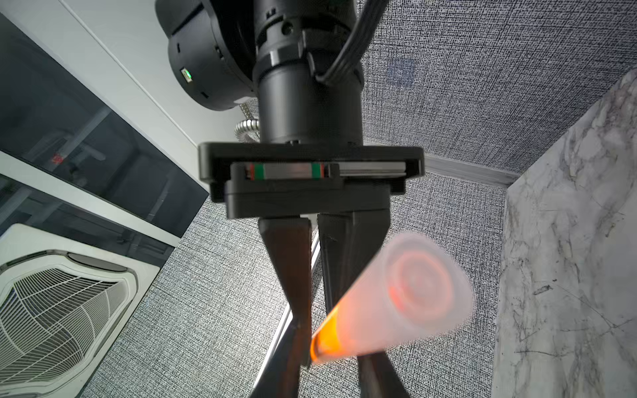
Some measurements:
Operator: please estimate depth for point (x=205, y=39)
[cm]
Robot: 13.1 cm.
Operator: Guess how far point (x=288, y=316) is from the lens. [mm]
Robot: 579 mm.
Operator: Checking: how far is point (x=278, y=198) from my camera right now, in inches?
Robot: 3.3 in.
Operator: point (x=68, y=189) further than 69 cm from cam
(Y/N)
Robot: Y.
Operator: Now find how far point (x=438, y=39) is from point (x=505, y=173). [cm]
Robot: 41.6 cm.
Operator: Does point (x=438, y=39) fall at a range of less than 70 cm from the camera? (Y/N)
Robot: Y.
